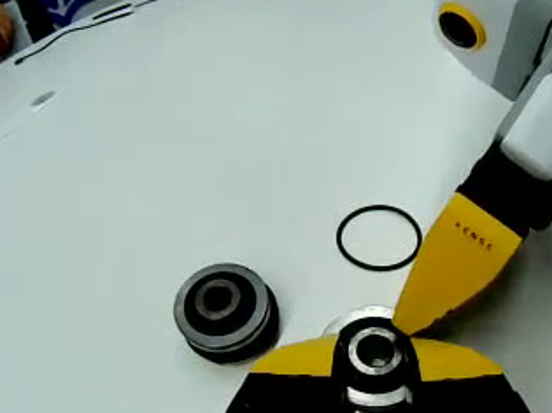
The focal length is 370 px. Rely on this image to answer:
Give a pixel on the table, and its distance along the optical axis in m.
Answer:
(65,140), 0.325 m

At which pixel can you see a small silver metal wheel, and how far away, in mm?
[374,361], 124 mm

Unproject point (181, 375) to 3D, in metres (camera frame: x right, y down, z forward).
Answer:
(-0.045, 0.074, 0.148)

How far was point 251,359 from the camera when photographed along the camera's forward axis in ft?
0.490

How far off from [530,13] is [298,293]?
16.3 centimetres

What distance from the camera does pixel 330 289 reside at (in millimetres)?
170

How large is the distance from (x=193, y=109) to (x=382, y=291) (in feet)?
0.797

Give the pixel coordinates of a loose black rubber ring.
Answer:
(379, 237)

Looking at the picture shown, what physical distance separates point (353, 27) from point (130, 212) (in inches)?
15.83

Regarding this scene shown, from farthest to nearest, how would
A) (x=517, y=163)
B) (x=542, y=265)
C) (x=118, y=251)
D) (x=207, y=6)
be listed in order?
1. (x=207, y=6)
2. (x=118, y=251)
3. (x=542, y=265)
4. (x=517, y=163)

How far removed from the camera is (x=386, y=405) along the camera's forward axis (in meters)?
0.109

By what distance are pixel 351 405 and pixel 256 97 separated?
0.275 m

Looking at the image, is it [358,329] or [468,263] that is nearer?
[468,263]

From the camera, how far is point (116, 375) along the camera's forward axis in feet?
0.492

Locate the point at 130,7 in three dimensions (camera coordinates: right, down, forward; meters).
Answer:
(-0.409, -0.486, 0.811)

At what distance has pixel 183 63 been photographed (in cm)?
42.9

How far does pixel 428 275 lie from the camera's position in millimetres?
113

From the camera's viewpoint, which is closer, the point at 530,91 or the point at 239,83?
the point at 530,91

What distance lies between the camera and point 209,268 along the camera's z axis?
0.544ft

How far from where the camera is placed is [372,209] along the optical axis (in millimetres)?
203
